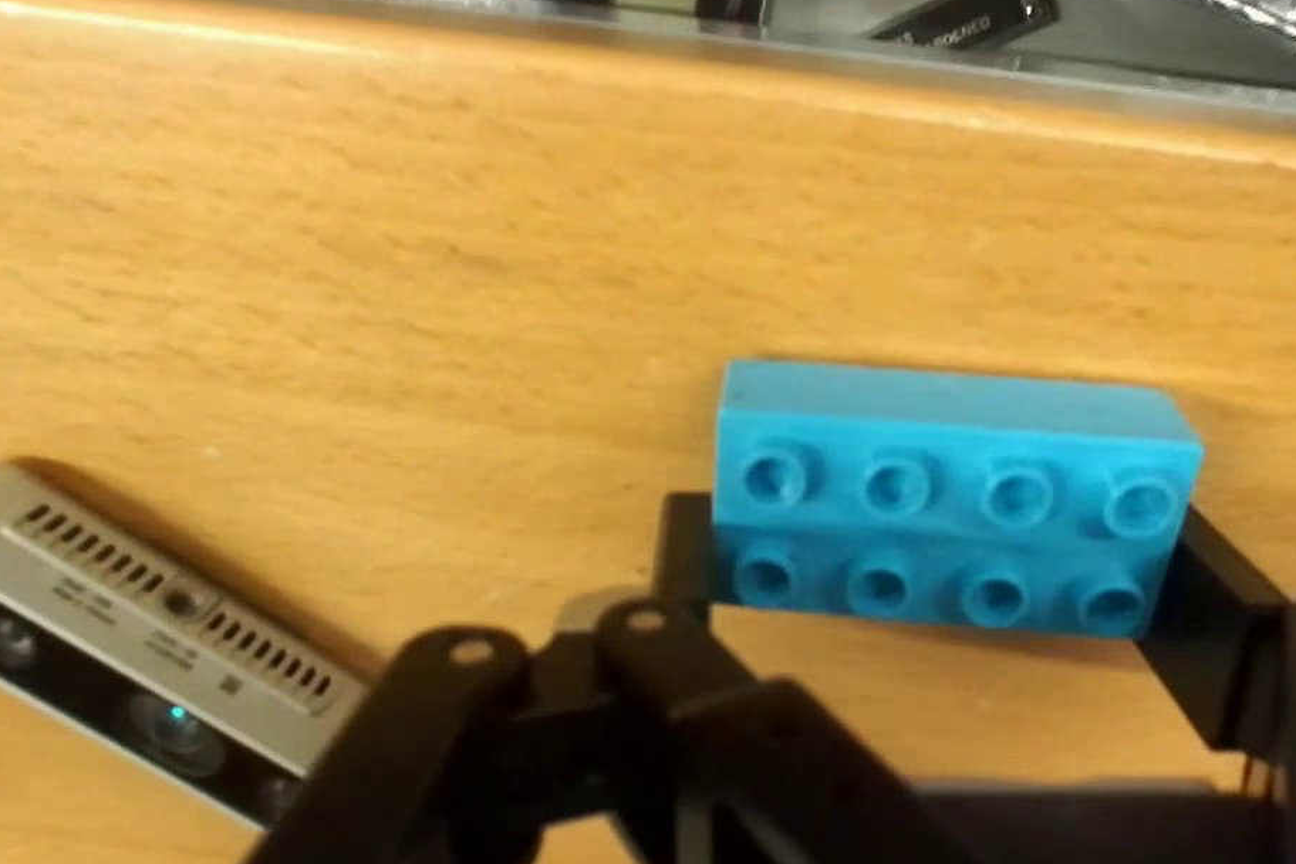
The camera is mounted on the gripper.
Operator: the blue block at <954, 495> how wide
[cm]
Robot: Roughly 4 cm.
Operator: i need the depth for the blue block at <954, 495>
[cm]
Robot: About 15 cm.
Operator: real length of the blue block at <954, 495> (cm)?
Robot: 7 cm.
